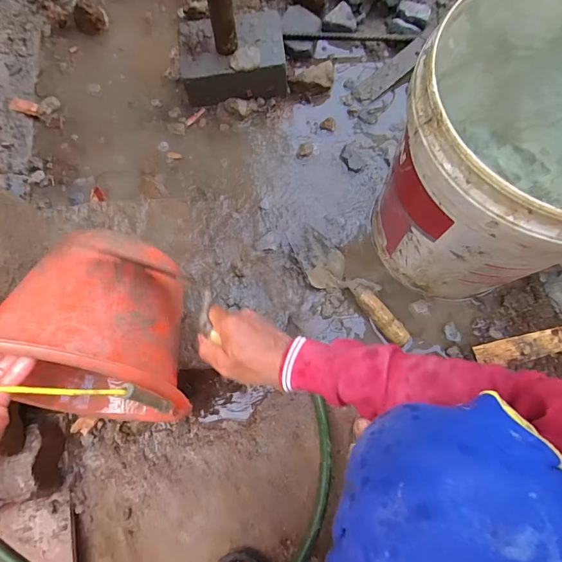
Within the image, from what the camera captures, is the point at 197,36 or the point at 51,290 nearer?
the point at 51,290

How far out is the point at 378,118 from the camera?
77.1 centimetres

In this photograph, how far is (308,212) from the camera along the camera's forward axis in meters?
0.72

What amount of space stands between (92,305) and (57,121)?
0.57 m

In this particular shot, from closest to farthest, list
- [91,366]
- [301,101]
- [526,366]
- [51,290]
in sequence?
[91,366] → [51,290] → [526,366] → [301,101]

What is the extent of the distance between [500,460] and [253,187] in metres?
0.63

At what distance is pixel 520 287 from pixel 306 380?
0.51 m

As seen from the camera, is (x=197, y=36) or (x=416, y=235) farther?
(x=197, y=36)

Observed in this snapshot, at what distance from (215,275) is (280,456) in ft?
1.07

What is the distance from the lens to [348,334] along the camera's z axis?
663mm

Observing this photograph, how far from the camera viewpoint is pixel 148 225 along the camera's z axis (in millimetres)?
710

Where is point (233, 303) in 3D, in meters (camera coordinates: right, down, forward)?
(-0.086, 0.041, 0.672)

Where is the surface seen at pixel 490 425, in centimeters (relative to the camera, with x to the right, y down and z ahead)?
(12.1, 8.4, 21.6)

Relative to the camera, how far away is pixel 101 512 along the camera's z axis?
0.61 m

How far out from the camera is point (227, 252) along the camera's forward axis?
70.0 cm

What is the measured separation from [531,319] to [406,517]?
0.60 m

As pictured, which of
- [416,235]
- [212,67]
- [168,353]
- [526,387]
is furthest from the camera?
[212,67]

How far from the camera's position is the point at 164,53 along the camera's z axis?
823 millimetres

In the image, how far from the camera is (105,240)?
473 millimetres

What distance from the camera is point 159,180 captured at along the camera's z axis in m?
0.74

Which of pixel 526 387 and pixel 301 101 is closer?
pixel 526 387

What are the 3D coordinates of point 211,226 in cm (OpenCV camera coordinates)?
(-13.2, -10.5, 71.2)
